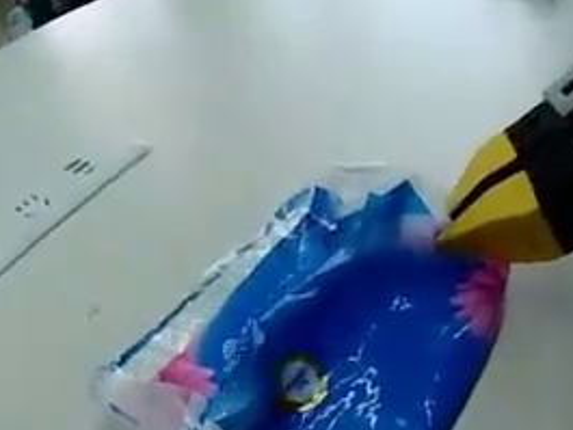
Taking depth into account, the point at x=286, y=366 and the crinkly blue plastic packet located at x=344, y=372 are 21 mm apart.
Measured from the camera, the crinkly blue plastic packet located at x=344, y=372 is 142 mm away.
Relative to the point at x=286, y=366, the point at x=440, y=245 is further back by 34 mm.
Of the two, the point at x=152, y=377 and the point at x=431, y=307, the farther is the point at x=431, y=307.
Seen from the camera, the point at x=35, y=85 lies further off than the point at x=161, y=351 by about 304 mm.
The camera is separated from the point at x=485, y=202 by 152 mm.
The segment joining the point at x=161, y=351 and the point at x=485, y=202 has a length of 122 mm.
